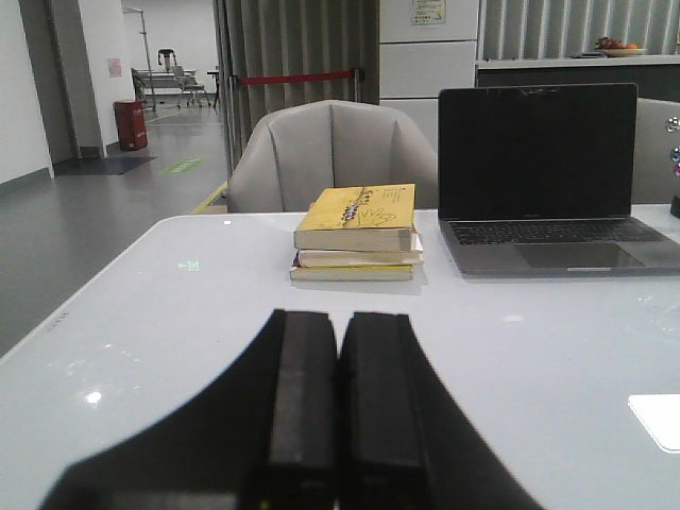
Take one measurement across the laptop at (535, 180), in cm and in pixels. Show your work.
Actual span ≈ 29.3 cm
Edge pixels: (439, 182), (632, 178)
Span in the image = √((632 − 439)² + (182 − 178)²) = 193 px
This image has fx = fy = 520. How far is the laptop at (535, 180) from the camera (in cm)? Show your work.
Depth = focal length × actual span ÷ span in the image = 520 × 29.3 ÷ 193 = 78.9 cm
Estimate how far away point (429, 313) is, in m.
0.559
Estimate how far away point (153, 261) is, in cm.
72.8
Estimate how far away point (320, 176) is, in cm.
118.6
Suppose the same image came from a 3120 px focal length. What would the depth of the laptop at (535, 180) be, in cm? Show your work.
Depth = focal length × actual span ÷ span in the image = 3120 × 29.3 ÷ 193 = 473.7 cm
